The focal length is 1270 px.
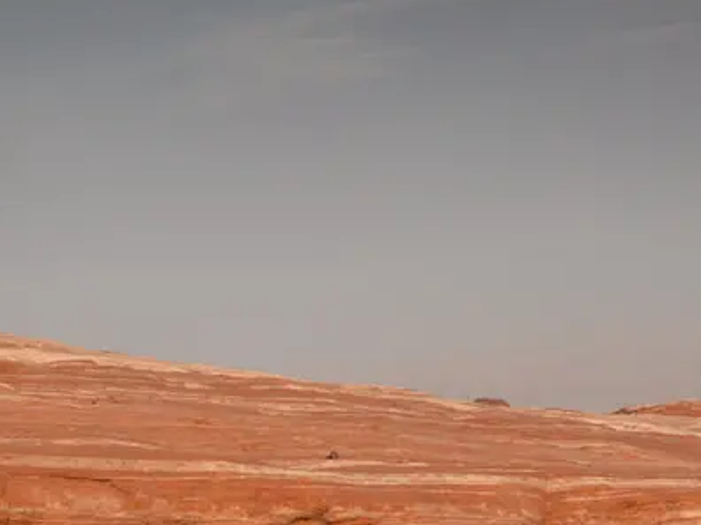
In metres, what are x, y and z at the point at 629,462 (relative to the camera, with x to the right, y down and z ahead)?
(3.48, 2.53, 16.38)

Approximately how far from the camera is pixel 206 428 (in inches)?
543

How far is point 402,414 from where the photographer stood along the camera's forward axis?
16073 mm

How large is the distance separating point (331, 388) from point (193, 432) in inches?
124

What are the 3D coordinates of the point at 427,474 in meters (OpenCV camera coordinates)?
(0.87, 2.42, 14.57)

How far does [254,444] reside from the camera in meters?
13.9

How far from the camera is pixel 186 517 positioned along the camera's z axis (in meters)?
12.7

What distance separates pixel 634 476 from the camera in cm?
1599

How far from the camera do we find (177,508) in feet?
41.5

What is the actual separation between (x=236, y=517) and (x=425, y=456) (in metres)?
2.85

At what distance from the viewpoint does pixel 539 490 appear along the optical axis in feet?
49.6

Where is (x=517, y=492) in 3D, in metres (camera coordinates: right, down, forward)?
(1.92, 2.67, 14.89)

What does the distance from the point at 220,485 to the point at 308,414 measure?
2316mm

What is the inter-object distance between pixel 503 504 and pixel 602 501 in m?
1.43

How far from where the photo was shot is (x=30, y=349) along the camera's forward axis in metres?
14.7

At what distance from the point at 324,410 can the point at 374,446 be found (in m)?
0.89

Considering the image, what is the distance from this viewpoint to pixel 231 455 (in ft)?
44.2

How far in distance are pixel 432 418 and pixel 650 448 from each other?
3117 mm
